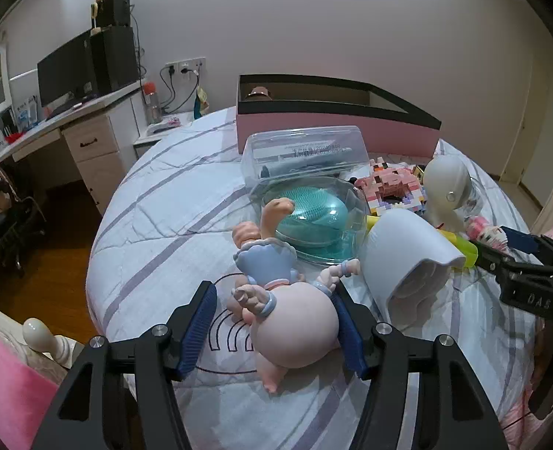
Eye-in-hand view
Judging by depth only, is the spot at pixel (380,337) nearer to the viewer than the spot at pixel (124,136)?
yep
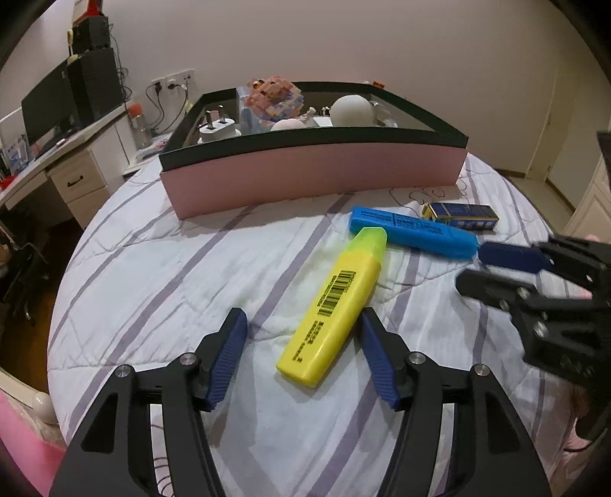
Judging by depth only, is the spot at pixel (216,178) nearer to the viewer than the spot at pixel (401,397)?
nope
